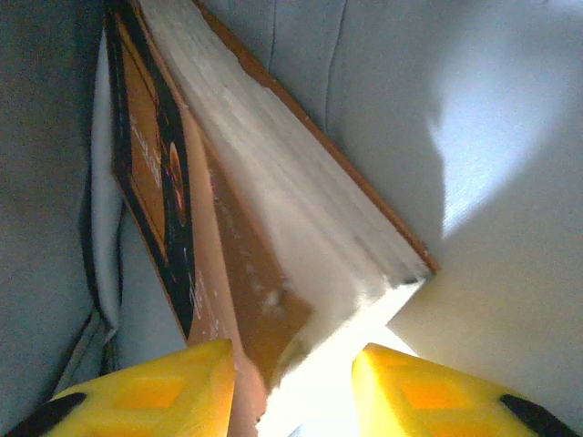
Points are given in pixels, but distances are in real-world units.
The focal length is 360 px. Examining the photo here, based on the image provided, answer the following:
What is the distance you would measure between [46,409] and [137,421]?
16 millimetres

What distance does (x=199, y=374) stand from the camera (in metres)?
0.072

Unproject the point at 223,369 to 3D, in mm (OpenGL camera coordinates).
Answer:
(-16, -34, -83)

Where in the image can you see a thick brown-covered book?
(229,237)

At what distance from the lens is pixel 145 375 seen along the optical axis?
72mm

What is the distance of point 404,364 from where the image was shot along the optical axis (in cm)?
7.6

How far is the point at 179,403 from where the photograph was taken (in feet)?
0.205

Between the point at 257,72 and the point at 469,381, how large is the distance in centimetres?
10.3

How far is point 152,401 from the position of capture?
73mm

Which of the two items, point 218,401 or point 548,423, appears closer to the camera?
point 548,423

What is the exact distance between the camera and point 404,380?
0.230 feet

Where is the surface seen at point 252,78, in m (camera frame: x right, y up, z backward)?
(-0.012, 0.046, -0.115)

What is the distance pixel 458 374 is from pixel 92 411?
2.67 inches

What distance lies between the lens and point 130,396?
6.8 centimetres

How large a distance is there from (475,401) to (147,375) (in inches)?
2.46

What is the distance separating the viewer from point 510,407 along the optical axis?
6.1 cm
